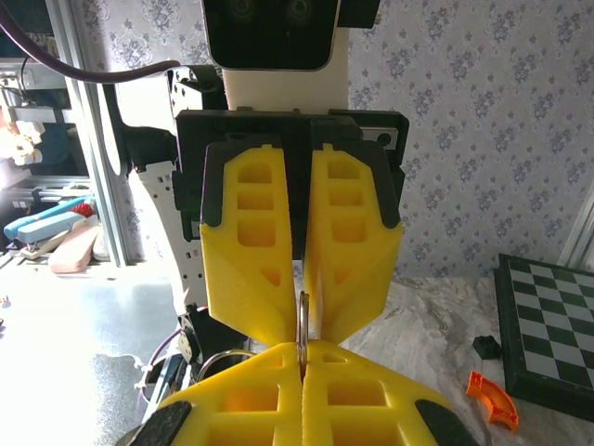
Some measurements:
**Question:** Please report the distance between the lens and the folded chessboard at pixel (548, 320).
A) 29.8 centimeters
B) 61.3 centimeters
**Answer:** B)

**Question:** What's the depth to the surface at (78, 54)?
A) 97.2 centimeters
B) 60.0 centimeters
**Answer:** B)

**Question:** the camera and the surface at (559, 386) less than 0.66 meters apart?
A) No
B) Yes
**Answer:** B)

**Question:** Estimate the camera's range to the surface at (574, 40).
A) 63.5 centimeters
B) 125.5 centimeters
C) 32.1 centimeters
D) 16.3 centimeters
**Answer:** A)

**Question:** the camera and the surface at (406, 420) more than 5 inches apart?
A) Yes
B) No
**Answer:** B)

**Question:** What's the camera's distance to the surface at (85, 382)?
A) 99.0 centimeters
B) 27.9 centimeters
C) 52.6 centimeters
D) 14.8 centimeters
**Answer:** C)

